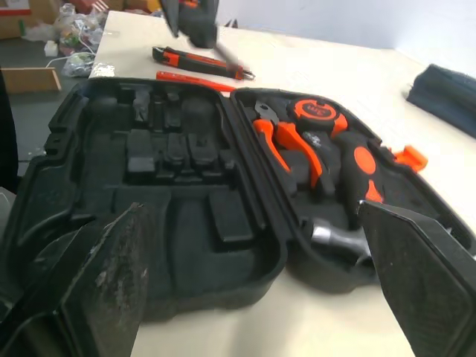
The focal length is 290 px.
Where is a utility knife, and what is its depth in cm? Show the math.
Pixel: (194, 60)
Edges: (153, 52), (253, 77)
Size in pixels = √((253 - 153)² + (77 - 52)²) = 103 px
Physical size ≈ 15.6 cm
Depth = focal length · physical size / size in pixels = 290 · 15.6 / 103 = 43.9 cm
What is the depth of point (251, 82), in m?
0.448
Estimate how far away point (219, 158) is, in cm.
23.8
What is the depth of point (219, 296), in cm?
15.6
